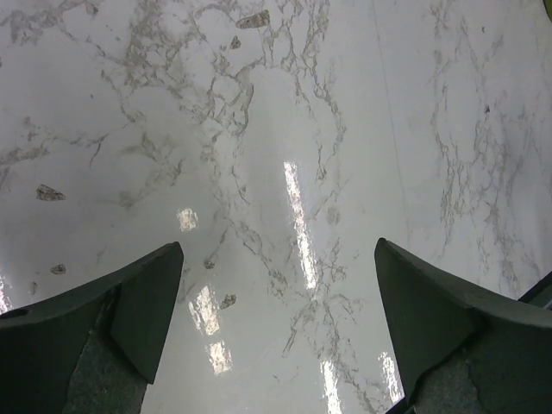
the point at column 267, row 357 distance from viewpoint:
20.8 cm
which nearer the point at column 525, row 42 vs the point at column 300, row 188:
The point at column 300, row 188
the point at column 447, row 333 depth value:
8.6 cm
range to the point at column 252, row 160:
20.2 cm
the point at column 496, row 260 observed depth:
37.0 cm
